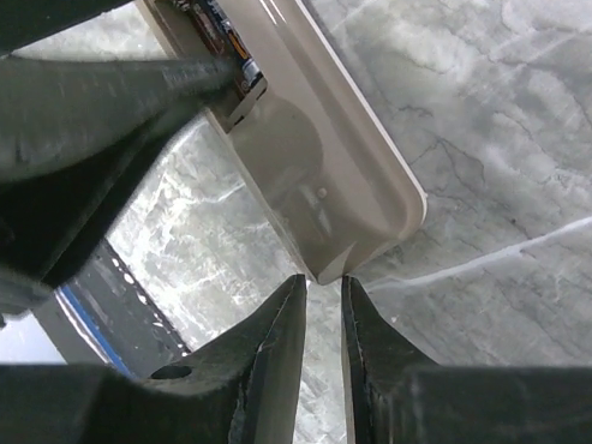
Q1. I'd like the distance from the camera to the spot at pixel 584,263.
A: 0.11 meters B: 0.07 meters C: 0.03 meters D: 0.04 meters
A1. A: 0.11 meters

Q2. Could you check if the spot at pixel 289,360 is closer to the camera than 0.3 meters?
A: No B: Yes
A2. B: Yes

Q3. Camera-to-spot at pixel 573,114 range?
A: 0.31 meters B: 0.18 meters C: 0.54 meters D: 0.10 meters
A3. D: 0.10 meters

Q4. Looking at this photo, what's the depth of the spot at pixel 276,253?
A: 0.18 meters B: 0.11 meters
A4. A: 0.18 meters

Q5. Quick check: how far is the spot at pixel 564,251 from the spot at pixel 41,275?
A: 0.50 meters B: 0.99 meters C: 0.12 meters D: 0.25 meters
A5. C: 0.12 meters

